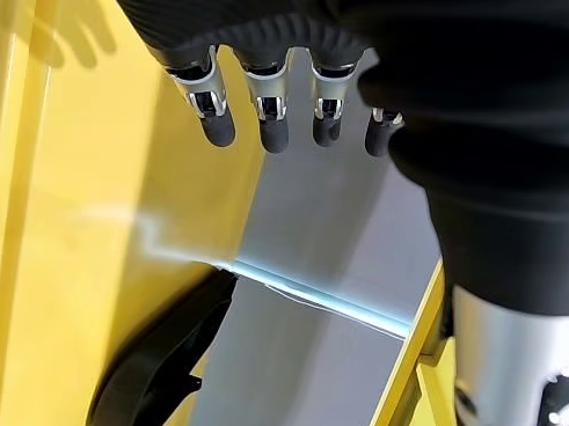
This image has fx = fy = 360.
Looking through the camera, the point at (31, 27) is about 14.2 centimetres away.
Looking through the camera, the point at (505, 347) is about 6.2 centimetres away.
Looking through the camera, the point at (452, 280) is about 6.6 centimetres away.
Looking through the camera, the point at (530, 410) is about 6.5 centimetres away.
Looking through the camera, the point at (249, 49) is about 10.2 centimetres away.
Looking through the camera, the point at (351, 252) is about 86.5 centimetres away.
